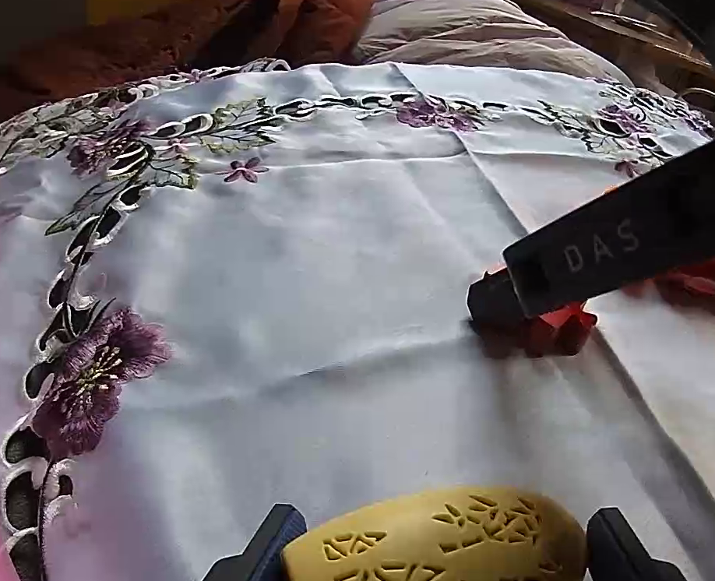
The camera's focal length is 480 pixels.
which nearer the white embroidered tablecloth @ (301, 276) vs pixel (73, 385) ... pixel (73, 385)
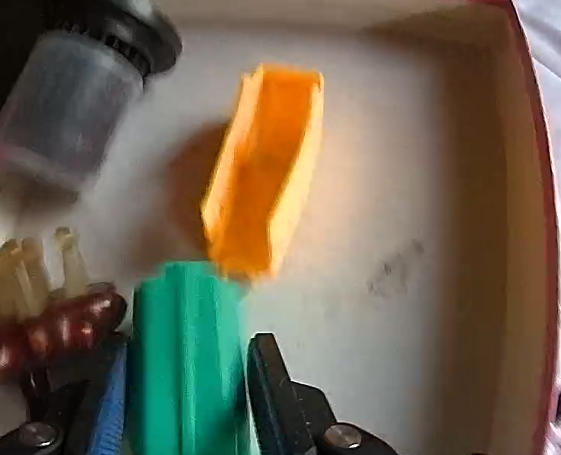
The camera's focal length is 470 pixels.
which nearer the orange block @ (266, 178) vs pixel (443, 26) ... orange block @ (266, 178)
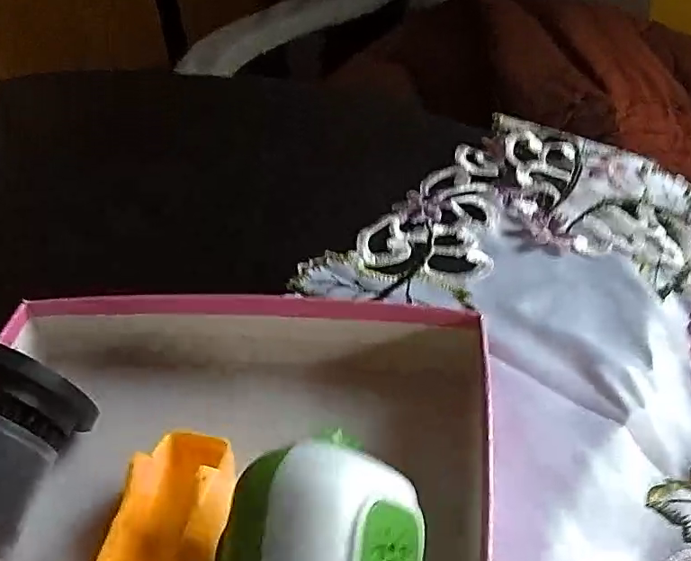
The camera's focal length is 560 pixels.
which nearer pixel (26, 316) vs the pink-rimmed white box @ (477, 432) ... pink-rimmed white box @ (477, 432)
